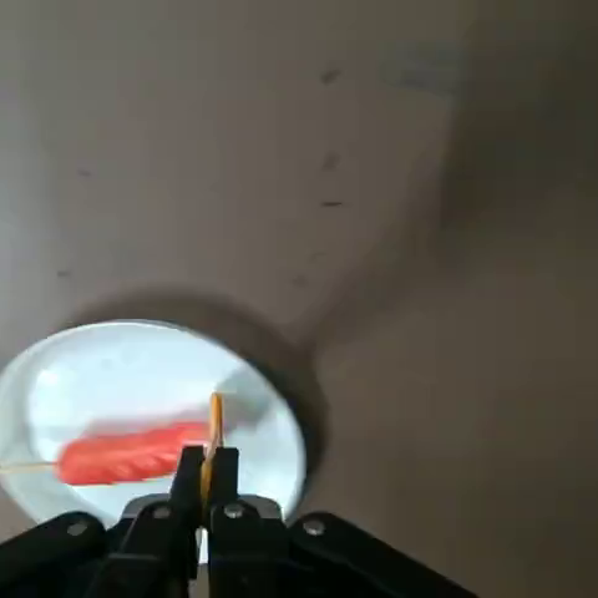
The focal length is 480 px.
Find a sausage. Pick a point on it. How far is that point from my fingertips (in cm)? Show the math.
Where the fingertips would meet: at (211, 470), depth ~ 15.6 cm
Sausage: at (132, 452), depth ~ 26.9 cm
Forward = object depth - fingertip depth = 26.9 - 15.6 = 11.3 cm
Right of the fingertips ~ -5.1 cm
Down from the fingertips ~ 3.0 cm
Total distance = sqrt(forward**2 + right**2 + down**2) = sqrt(11.3**2 + (-5.1)**2 + 3.0**2) = 12.8 cm
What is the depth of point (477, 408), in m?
0.271
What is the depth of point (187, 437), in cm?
27.1
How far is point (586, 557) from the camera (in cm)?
31.3
